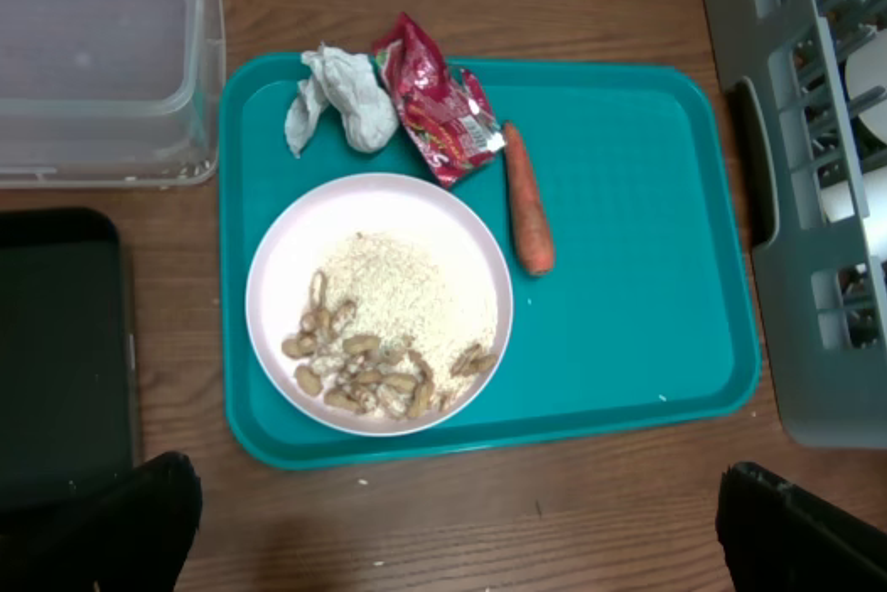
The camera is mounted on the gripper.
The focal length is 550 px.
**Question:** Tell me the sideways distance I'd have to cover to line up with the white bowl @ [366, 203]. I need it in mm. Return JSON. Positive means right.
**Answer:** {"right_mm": -69}

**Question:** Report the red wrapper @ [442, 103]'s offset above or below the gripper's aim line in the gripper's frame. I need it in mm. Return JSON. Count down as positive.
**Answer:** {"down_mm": -14}

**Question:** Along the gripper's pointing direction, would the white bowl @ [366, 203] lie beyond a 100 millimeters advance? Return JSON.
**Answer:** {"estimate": true}

